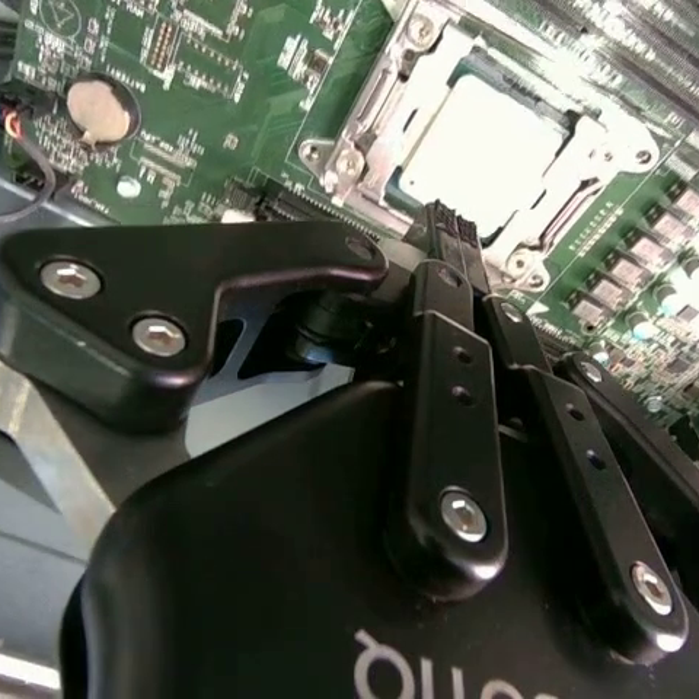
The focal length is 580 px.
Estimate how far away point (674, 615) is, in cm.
7.2
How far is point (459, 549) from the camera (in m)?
0.064
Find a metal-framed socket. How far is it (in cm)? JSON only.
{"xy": [351, 140], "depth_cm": 18.9}
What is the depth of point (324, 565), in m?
0.063
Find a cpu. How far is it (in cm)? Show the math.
Location: (495, 133)
Edge pixels: (430, 127), (538, 193)
Apparent size = √((538 − 430)² + (193 − 127)²) = 127 px
Physical size ≈ 4.2 cm
Depth = focal length × physical size / apparent size = 580 × 4.2 / 127 = 19.2 cm
